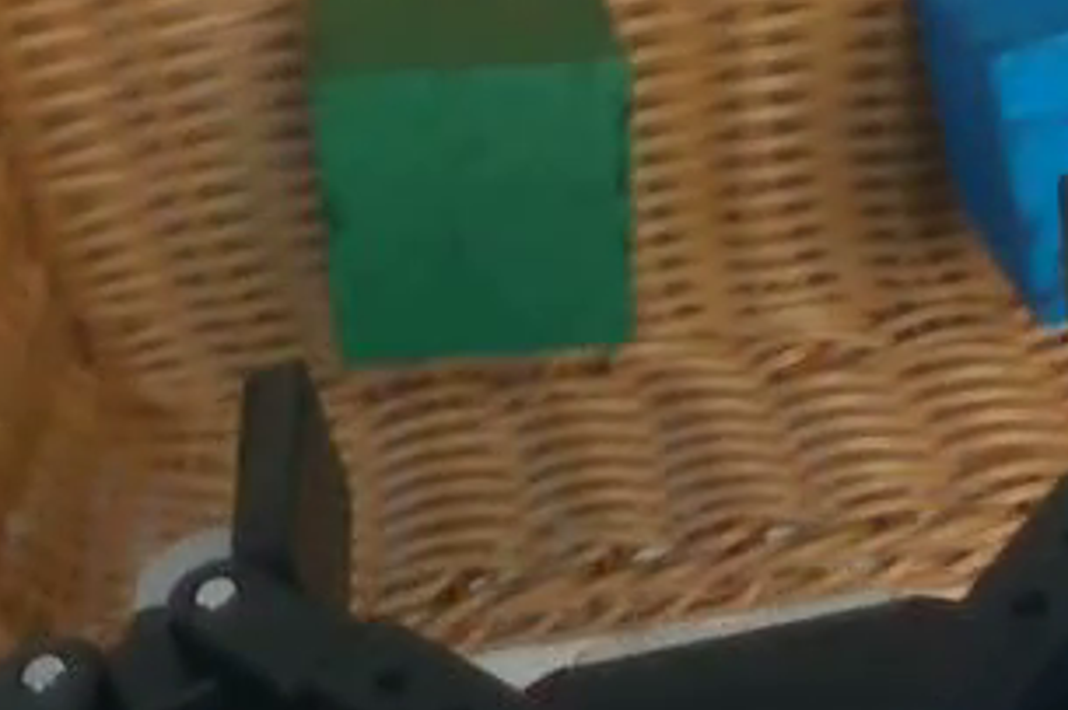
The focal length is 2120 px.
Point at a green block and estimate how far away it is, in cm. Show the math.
Location: (467, 92)
Edges: (318, 174), (629, 152)
Apparent span = √((629 − 318)² + (174 − 152)²) = 312 px
Physical span ≈ 4.8 cm
Distance from the camera = focal length × physical span / apparent span = 2120 × 4.8 / 312 = 32.6 cm
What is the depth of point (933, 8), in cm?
35.8
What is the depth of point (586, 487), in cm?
39.0
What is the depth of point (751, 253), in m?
0.398
